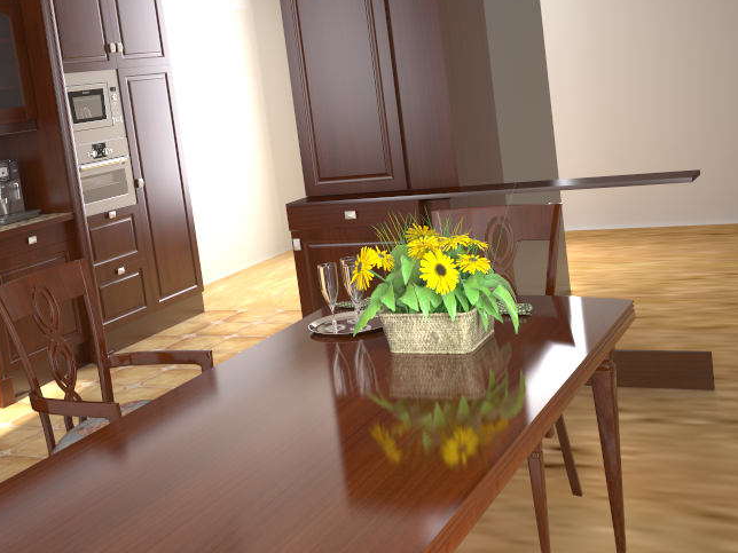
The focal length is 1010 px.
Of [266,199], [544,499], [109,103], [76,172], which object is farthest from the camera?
[266,199]

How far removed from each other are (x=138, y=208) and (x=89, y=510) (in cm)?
435

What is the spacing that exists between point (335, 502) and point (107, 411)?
95cm

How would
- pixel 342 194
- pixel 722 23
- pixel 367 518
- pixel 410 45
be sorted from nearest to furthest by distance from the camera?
1. pixel 367 518
2. pixel 410 45
3. pixel 342 194
4. pixel 722 23

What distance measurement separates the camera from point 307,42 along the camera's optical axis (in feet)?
14.4

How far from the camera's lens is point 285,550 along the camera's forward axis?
1251 mm

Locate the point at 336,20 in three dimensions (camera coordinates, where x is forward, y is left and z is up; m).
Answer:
(4.30, 0.14, 1.11)

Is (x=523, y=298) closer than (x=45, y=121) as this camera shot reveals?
Yes

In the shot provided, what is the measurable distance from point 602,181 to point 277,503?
2746 mm

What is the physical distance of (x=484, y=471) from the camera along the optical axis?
1.42 m

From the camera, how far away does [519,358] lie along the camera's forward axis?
75.3 inches

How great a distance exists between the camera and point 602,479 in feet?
10.6

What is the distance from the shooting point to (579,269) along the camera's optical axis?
20.3 feet

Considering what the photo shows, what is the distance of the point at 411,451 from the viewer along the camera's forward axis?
1.52 meters

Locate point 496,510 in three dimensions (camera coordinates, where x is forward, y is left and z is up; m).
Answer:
(3.09, -0.37, -0.69)

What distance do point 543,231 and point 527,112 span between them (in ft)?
9.01

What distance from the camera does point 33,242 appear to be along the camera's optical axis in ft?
16.0

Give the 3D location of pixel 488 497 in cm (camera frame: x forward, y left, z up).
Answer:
(141, -16, -30)

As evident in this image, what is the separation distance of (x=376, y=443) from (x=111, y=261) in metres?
4.11

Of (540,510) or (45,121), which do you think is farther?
(45,121)

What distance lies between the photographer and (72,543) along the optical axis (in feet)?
4.37

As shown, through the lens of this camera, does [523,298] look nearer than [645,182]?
Yes

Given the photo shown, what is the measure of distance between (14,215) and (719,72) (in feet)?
15.3
